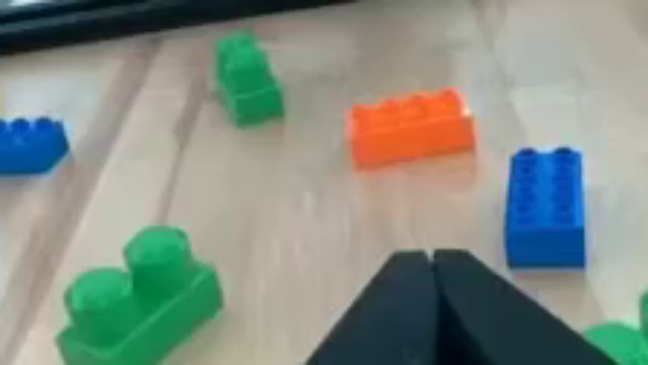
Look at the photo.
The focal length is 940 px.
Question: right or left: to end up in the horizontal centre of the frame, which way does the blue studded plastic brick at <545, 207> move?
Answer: Left

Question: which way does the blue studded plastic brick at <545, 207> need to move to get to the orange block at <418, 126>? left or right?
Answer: Left

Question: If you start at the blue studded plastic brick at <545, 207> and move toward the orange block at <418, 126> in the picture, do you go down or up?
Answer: Up

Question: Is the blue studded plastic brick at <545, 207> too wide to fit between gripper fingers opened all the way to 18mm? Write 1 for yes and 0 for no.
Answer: 1

